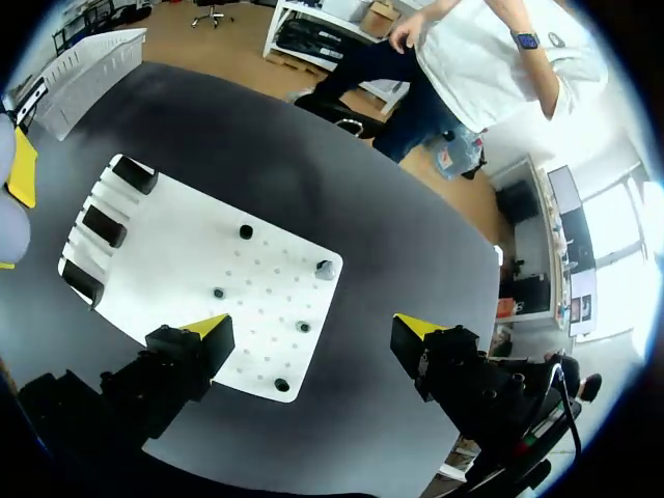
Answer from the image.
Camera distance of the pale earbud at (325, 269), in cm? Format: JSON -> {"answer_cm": 18.4}
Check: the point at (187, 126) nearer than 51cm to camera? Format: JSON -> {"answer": true}
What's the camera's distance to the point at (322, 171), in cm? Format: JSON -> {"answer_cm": 25.4}
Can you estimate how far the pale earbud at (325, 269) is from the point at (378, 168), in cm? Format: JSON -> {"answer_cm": 18.2}
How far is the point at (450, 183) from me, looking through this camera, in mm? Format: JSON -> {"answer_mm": 1641}
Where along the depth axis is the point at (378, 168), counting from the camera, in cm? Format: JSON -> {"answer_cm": 29.1}
